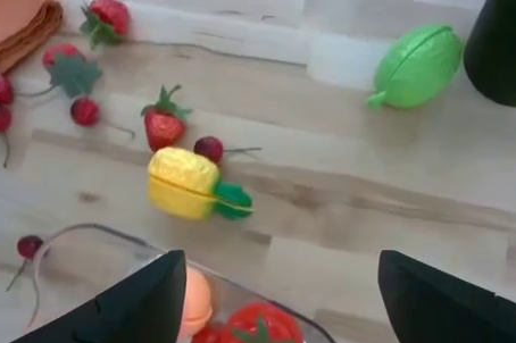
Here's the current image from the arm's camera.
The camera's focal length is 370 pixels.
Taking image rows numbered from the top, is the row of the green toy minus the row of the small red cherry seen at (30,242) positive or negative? negative
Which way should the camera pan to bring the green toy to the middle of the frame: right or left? right
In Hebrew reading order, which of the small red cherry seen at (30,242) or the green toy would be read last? the small red cherry
